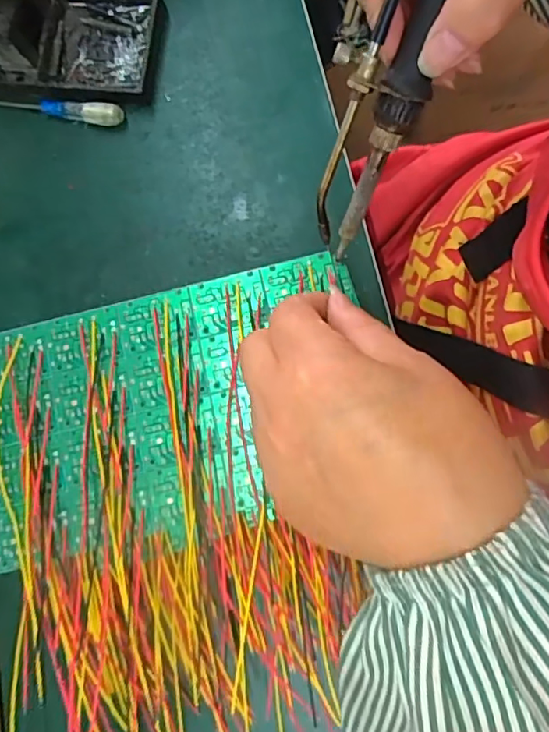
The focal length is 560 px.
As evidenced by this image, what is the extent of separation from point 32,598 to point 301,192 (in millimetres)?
241

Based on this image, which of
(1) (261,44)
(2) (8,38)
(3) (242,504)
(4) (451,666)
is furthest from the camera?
(1) (261,44)

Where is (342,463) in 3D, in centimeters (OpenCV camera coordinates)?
(2.2, 2.8, 18.5)

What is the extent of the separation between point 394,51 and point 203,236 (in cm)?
17.6

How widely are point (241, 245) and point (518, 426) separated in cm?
18.3

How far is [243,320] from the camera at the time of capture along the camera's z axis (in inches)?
10.36

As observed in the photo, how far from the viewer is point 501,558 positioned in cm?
17.2

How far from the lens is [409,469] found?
17.8 cm

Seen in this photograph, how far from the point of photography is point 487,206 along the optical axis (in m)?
0.348

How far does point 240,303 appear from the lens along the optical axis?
263mm

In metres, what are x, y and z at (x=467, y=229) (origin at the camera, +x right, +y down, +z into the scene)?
(0.129, -0.092, 0.352)

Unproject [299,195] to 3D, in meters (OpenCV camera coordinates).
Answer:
(0.016, -0.108, 0.330)

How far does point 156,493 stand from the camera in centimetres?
26.8

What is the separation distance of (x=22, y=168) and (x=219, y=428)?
22.6cm

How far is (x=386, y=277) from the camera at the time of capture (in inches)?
17.14

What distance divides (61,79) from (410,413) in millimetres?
317

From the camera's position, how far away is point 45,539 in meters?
0.271

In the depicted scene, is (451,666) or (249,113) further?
(249,113)

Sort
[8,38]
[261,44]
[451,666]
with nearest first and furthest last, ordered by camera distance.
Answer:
[451,666] < [8,38] < [261,44]

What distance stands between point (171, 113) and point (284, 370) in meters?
0.231

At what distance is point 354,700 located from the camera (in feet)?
0.717

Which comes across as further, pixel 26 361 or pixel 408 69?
pixel 26 361
